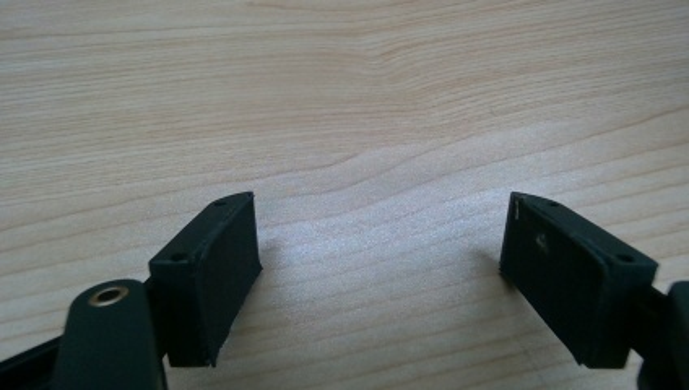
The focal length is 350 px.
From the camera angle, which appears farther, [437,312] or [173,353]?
[437,312]

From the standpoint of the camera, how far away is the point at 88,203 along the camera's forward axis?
114mm

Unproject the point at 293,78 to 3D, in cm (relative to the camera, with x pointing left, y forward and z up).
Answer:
(2.1, 14.2, 4.7)

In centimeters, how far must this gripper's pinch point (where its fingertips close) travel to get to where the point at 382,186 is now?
1.2

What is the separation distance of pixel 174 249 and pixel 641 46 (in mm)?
197

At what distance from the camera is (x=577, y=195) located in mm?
116

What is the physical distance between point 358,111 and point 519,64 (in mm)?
73

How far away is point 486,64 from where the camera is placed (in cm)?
14.6

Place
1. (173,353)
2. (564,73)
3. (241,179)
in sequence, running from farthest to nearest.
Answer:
(564,73) → (241,179) → (173,353)

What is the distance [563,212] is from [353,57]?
0.10 meters

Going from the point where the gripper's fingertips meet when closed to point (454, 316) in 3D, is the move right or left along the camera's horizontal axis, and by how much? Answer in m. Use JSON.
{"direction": "right", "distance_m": 0.021}

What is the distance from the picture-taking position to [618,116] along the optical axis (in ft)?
0.44

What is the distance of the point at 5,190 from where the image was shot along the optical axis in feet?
0.38

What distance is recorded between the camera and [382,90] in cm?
13.9

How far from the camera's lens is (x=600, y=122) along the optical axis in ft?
0.43

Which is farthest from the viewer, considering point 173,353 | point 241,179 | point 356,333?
point 241,179

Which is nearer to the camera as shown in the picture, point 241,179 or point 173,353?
point 173,353

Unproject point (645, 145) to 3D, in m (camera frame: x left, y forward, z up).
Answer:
(-0.109, 0.126, 0.018)

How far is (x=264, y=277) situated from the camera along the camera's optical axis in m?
0.10

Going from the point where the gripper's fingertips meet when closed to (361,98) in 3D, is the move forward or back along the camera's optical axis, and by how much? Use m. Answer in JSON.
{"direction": "forward", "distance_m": 0.024}

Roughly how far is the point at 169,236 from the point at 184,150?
0.108 ft

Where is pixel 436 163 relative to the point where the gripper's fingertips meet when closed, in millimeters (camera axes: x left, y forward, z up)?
(-22, 9, 19)

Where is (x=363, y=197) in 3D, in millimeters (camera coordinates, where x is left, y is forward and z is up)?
(-6, 116, -1)

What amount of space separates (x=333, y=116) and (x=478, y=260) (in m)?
0.07

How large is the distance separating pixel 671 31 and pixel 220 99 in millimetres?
198

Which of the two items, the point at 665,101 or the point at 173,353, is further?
the point at 665,101

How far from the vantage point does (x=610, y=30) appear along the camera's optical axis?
0.517ft
